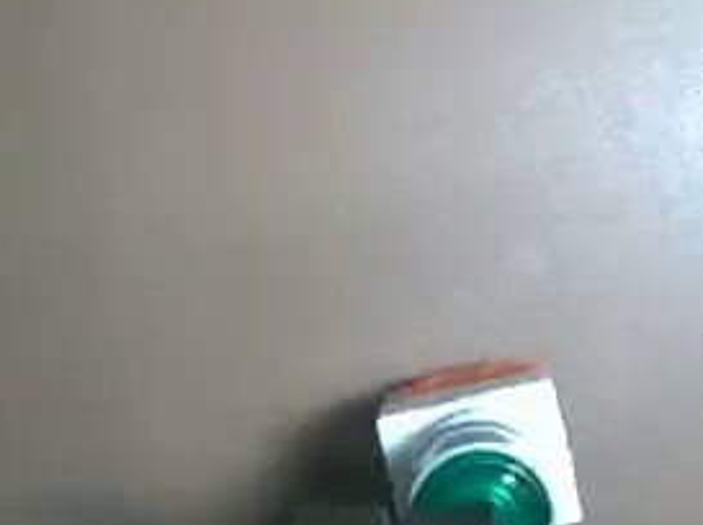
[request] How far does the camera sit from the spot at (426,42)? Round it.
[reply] 24 centimeters
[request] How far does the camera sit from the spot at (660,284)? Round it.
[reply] 24 centimeters
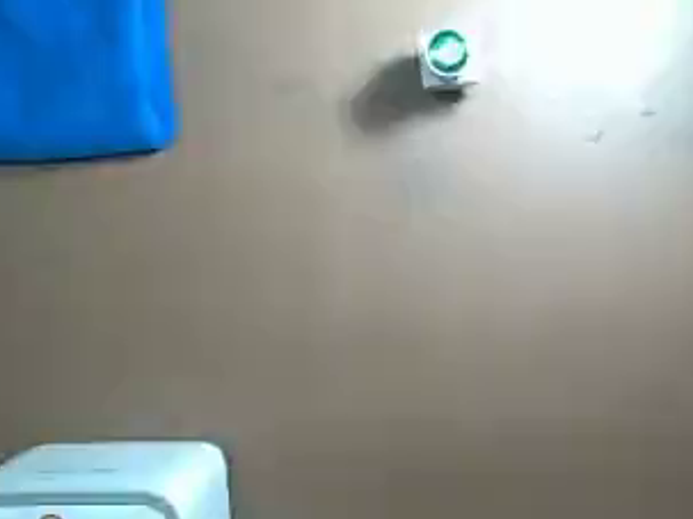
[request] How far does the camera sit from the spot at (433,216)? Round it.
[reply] 59 centimeters
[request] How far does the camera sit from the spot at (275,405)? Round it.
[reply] 61 centimeters
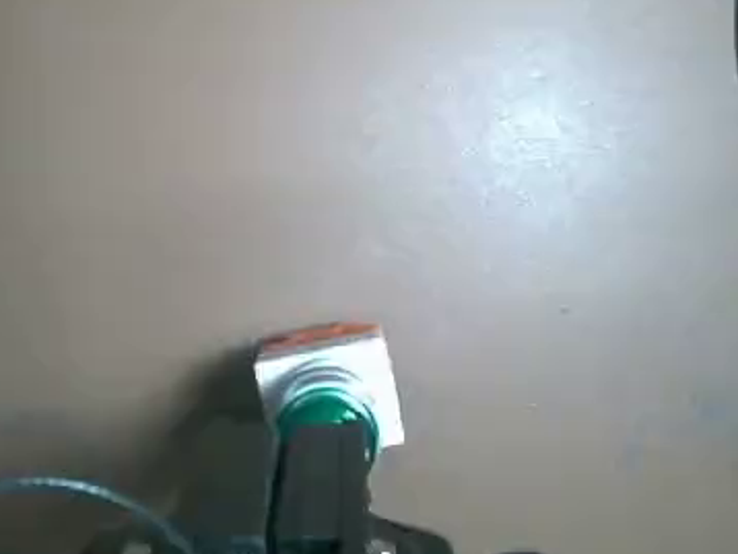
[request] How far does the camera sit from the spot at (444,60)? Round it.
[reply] 25 centimeters
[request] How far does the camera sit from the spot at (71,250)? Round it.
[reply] 26 centimeters
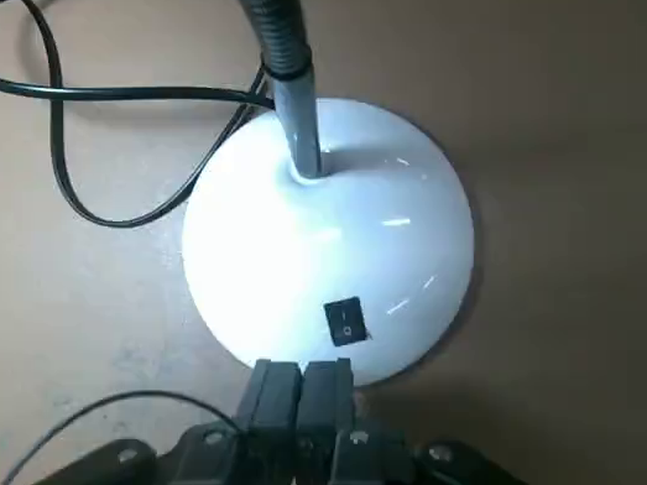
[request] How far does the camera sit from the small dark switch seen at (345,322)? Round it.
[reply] 21 centimeters
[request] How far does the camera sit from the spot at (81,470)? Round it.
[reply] 9 centimeters
